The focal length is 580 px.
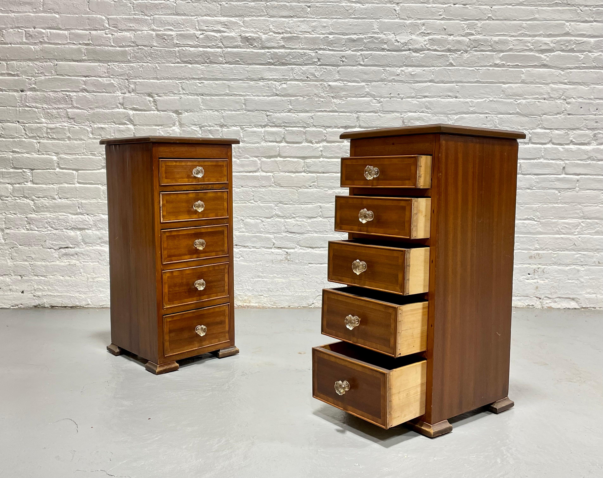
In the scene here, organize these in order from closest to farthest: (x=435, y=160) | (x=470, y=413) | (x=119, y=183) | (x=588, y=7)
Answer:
(x=435, y=160)
(x=470, y=413)
(x=119, y=183)
(x=588, y=7)

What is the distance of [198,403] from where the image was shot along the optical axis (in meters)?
2.11

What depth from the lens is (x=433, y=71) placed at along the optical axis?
349 centimetres

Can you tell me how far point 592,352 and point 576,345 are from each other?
110 millimetres

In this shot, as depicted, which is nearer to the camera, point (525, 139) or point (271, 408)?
point (271, 408)

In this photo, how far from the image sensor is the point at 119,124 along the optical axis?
350cm

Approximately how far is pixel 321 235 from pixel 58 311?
1651mm

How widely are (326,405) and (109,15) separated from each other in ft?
8.61

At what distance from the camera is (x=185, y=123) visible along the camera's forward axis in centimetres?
350

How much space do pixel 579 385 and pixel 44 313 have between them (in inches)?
113

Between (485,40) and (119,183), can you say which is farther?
(485,40)

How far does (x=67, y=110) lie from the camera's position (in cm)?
347

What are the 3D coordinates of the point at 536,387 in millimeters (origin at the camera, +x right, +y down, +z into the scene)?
(930, 587, 2299)

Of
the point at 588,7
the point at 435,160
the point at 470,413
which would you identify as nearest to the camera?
the point at 435,160

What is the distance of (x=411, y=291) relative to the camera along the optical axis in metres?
1.75

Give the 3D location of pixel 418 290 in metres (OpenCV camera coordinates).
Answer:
(0.35, 0.16, 1.76)

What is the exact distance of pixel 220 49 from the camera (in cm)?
346

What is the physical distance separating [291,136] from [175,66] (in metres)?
0.80

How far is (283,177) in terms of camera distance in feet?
11.6

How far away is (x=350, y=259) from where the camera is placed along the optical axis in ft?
6.25

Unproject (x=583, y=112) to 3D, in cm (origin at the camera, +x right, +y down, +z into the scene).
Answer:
(170, -76, 351)

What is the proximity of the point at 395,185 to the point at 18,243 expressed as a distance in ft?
8.67

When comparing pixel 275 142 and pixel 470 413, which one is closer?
pixel 470 413
